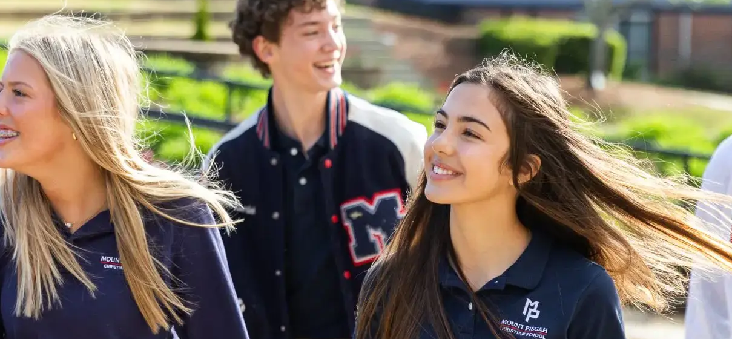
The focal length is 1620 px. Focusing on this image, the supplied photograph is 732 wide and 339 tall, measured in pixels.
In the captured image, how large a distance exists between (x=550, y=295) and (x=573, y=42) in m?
24.6

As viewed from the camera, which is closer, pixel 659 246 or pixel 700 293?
pixel 659 246

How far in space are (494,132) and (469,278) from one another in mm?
302

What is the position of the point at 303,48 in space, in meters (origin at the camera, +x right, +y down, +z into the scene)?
(-0.18, -0.35, 4.71)

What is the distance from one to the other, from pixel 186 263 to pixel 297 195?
3.44ft

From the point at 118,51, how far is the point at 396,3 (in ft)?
102

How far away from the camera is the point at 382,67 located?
83.0 ft

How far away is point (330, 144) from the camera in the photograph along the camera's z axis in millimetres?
4616

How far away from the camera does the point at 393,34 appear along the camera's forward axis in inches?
1152

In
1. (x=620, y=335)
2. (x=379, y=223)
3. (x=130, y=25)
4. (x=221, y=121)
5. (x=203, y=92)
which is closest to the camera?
(x=620, y=335)

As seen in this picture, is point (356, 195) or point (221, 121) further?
point (221, 121)

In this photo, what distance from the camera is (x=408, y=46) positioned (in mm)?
28868

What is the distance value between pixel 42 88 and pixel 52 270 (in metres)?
0.40

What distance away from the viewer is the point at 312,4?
15.6 feet

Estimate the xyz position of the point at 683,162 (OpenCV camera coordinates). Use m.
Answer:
(2.32, -0.05, 11.88)

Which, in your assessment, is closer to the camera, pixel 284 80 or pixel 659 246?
pixel 659 246

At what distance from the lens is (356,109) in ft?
15.4

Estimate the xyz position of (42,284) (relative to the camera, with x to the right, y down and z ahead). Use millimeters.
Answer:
(-683, 244, 3413)

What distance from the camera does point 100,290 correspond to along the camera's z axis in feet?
11.4

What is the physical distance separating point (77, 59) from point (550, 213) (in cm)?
109

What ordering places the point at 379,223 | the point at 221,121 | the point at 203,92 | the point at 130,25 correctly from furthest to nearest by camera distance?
1. the point at 130,25
2. the point at 203,92
3. the point at 221,121
4. the point at 379,223

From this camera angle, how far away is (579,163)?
10.8 ft

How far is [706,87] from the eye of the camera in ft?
108
